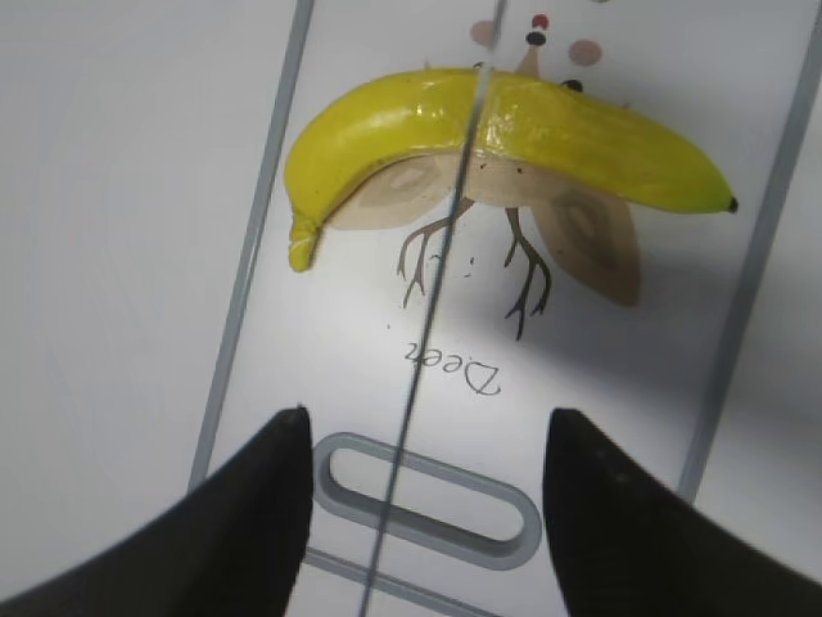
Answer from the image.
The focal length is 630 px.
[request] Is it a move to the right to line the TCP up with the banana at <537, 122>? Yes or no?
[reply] Yes
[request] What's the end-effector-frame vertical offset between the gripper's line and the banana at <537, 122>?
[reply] 1.9 inches up
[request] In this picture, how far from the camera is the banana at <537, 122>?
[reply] 9.5 inches
